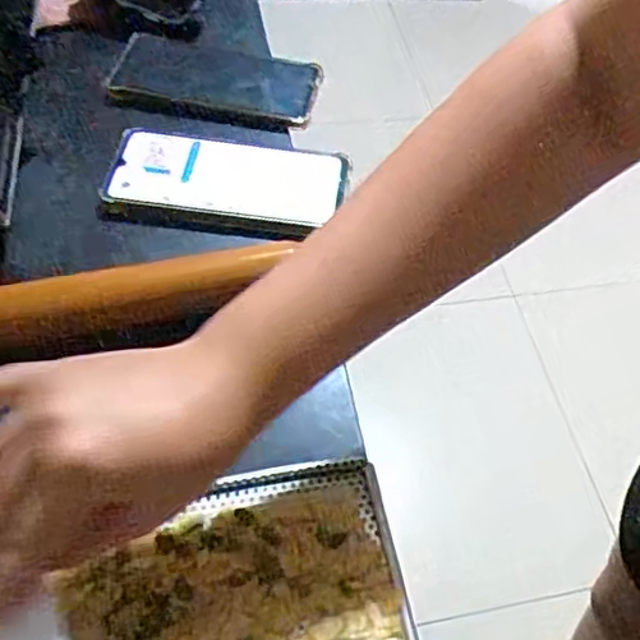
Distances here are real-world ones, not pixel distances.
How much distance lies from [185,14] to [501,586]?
3.073 ft

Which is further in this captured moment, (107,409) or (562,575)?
(562,575)

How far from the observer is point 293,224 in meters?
0.512

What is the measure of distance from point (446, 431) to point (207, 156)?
0.676 meters

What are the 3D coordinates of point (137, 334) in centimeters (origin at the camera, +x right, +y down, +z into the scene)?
(-11.0, 0.8, 45.0)

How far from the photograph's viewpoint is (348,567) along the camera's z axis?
36.9 centimetres

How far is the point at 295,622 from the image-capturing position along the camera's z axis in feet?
1.150

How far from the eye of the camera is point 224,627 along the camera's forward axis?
0.348 meters

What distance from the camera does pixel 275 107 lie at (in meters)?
0.585

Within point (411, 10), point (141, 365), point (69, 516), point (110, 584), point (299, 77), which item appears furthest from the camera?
point (411, 10)

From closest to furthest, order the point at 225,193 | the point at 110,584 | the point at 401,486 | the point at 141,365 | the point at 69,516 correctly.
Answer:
the point at 69,516, the point at 141,365, the point at 110,584, the point at 225,193, the point at 401,486

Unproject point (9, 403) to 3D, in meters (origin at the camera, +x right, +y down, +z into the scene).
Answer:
(-0.129, 0.035, 0.314)

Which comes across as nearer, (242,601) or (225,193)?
(242,601)

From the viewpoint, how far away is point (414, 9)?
95.53 inches

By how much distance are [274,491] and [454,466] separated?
75.8cm

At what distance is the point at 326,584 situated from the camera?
0.362 meters

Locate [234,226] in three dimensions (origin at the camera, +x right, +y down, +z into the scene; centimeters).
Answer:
(-5.9, -6.5, 51.2)

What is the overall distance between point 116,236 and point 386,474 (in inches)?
27.51

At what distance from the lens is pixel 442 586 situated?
1.134m

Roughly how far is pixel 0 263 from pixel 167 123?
0.167 metres

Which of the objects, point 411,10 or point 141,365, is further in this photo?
point 411,10

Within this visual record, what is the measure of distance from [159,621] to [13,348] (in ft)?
0.585

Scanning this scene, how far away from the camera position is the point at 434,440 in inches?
42.86
